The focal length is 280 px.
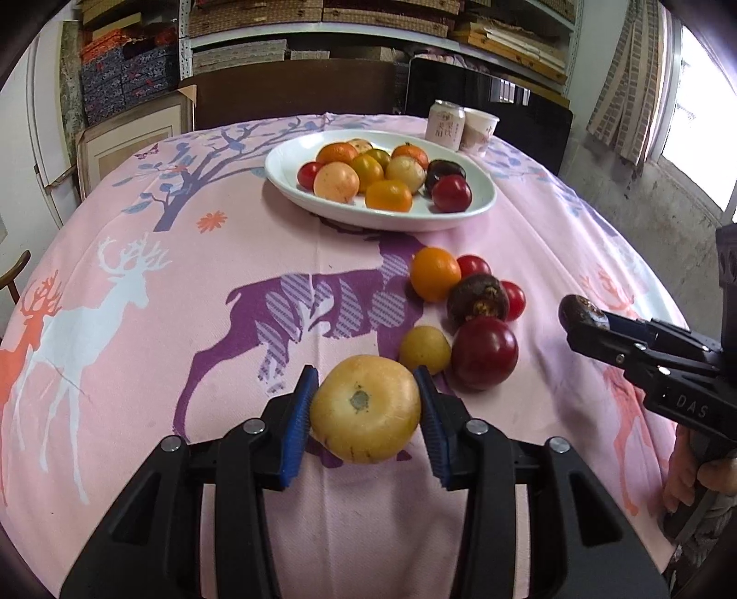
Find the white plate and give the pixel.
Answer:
(479, 202)

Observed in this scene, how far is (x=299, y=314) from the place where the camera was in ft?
0.591

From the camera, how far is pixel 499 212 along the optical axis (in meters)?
0.304

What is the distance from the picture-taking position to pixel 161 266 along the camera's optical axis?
0.197 meters

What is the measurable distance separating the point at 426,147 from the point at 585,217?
10.83 inches

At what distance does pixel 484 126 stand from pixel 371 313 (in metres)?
0.441

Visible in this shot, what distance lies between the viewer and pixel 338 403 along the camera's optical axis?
93mm

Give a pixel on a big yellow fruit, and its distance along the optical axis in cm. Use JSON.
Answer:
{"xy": [366, 415], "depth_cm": 8.9}

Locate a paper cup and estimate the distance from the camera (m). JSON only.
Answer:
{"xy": [479, 133], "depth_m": 0.415}

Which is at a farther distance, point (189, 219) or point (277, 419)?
point (189, 219)

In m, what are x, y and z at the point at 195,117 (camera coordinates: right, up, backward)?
(-0.675, 0.749, -0.804)

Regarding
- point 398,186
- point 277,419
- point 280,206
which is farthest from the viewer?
point 280,206

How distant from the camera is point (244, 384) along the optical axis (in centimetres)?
14.4

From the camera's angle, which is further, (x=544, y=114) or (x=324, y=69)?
(x=544, y=114)

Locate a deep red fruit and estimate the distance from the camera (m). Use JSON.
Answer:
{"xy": [484, 353], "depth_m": 0.132}

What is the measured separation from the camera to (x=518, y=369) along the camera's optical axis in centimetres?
16.5

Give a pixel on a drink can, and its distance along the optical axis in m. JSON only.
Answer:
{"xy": [445, 124], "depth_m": 0.399}

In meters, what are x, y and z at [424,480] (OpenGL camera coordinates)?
(0.030, -0.088, -0.119)

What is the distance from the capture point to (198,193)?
275 millimetres

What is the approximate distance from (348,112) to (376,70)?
22.6cm

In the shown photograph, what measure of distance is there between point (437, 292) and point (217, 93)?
119.3 cm

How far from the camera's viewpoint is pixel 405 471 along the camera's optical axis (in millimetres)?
122
